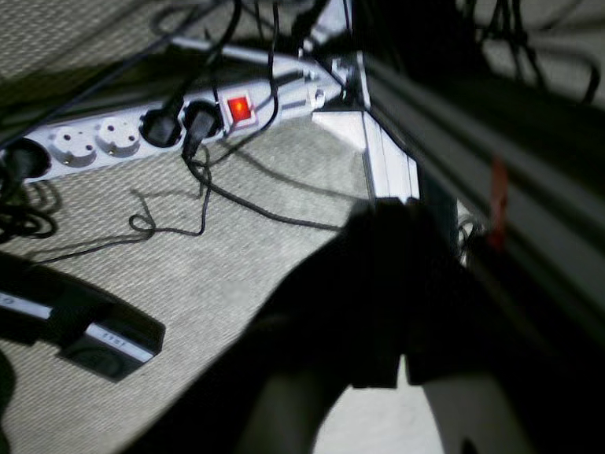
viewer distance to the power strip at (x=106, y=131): 503 mm
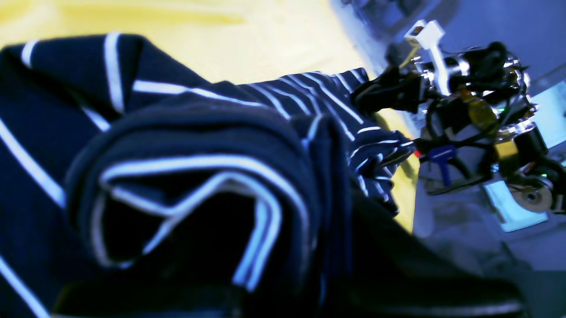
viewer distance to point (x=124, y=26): 158 mm
